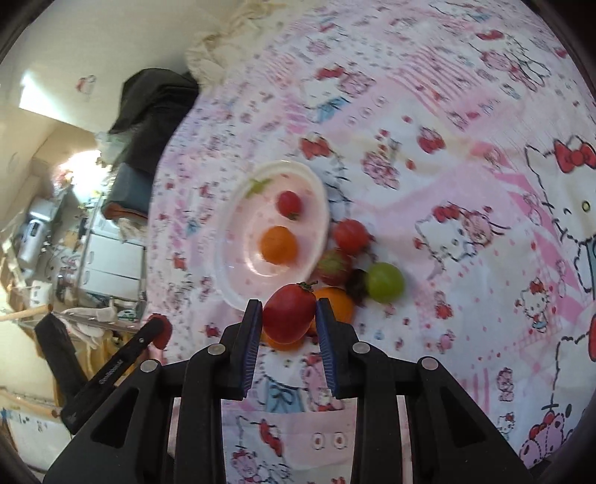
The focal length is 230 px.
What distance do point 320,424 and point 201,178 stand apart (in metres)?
0.493

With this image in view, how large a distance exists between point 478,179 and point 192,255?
430 millimetres

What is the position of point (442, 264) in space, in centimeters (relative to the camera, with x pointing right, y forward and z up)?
(11.6, 14.5, -1.3)

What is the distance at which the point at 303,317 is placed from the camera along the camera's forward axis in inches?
4.73

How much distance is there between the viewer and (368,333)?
17.9cm

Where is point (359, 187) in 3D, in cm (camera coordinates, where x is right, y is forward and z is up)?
(7.4, 22.7, 6.3)

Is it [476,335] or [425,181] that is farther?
[425,181]

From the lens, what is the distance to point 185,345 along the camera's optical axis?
34.3 cm

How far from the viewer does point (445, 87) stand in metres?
0.153

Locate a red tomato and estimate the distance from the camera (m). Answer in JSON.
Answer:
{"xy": [289, 313], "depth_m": 0.119}

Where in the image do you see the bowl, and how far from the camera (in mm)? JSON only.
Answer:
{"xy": [238, 220], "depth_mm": 348}

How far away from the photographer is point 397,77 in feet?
0.643

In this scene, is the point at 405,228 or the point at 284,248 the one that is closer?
the point at 405,228

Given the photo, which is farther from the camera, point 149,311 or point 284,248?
point 149,311

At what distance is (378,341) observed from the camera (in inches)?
6.59

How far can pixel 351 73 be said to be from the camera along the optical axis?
252mm

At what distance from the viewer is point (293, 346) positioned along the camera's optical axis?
221 mm

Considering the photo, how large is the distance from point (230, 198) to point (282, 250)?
5.87 inches

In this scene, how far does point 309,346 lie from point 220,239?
0.214m
